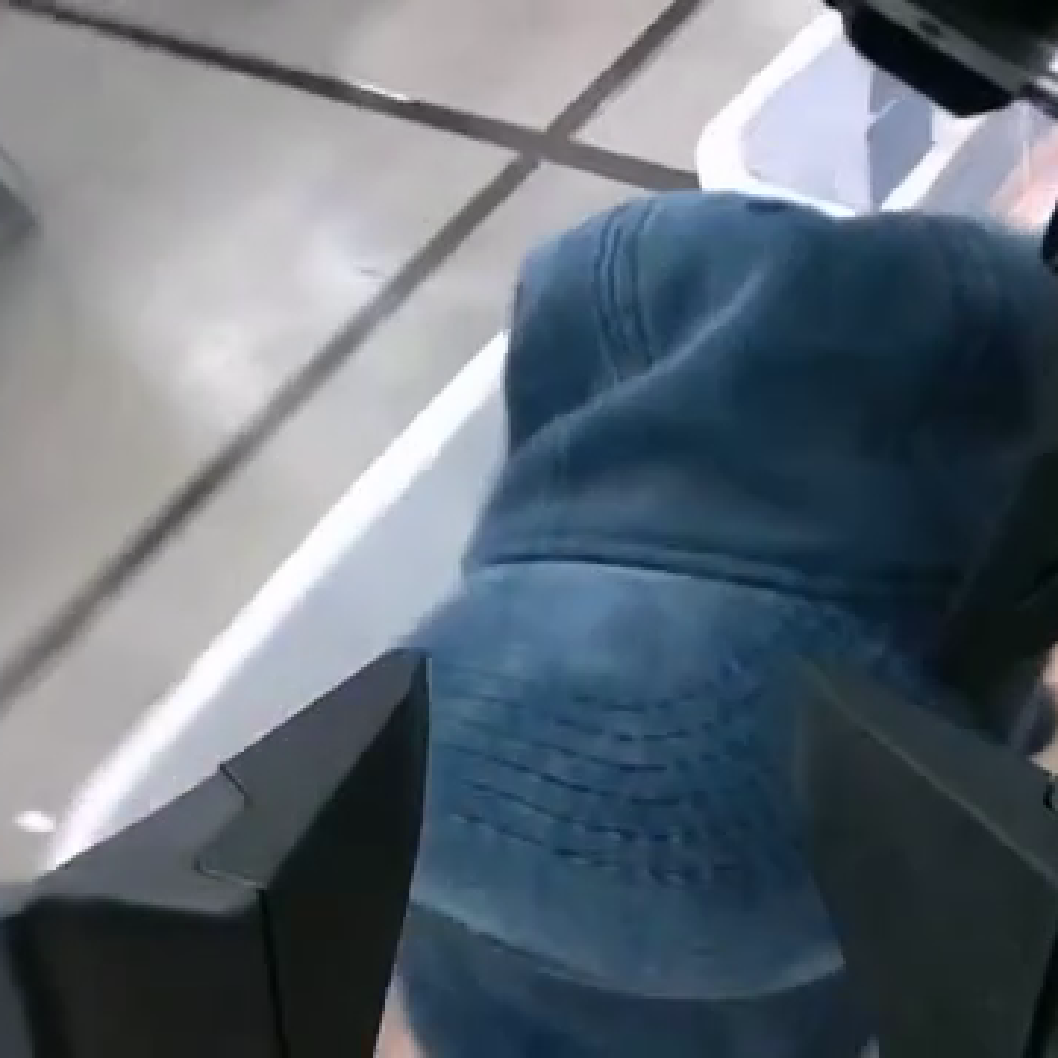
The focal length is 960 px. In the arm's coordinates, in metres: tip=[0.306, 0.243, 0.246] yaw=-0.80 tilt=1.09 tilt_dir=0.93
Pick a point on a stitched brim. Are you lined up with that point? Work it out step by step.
Stitched brim: at (612, 794)
Where the gripper would land, going straight down: (705, 875)
Error right in the picture ≈ -0.012 m
Error up in the picture ≈ 0.012 m
Picture right, in the arm's axes = (cos(yaw), sin(yaw)) = (cos(-0.80), sin(-0.80)) = (0.697, -0.717)
Picture up, in the arm's axes = (-sin(yaw), cos(yaw)) = (0.717, 0.697)
Move = error right × picture right + error up × picture up = -0.012 × (0.697, -0.717) + 0.012 × (0.717, 0.697) = (0.000, 0.017) m
Goal = tip + move = (0.306, 0.243) + (0.000, 0.017) = (0.306, 0.260) m
Length of the move = √(0.000² + 0.017²) = 0.017 m
Lined up (within 0.02 m)? 0.017 < 0.02, so yes
